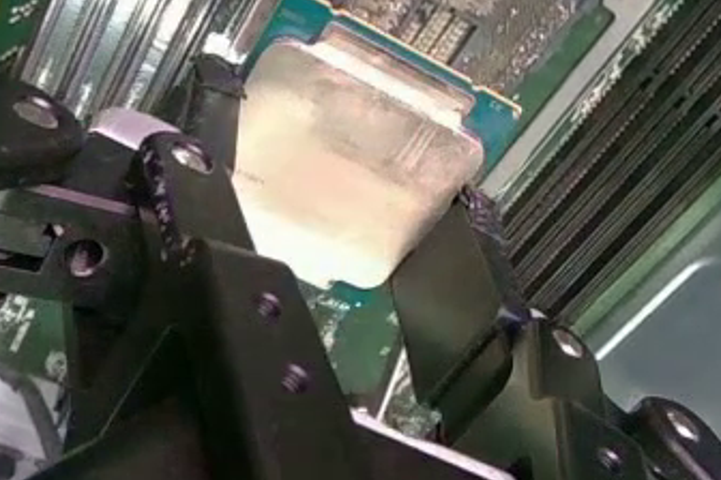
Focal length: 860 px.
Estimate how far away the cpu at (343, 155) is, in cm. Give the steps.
Physical size: about 3.9 cm
Endpoints: (240, 99), (442, 209)
Size in the image = sqrt((442 - 240)^2 + (209 - 99)^2) = 230 px
Distance = focal length * physical size / size in the image = 860 * 3.9 / 230 = 14.6 cm
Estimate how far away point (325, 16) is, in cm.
13.5
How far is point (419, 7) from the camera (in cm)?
18.2
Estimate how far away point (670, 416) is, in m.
0.114
